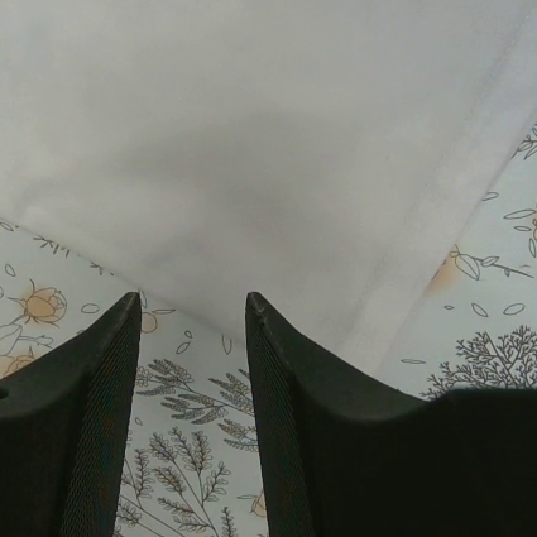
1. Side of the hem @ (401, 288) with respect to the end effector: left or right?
Right
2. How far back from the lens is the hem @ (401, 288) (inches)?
Approx. 7.5 inches
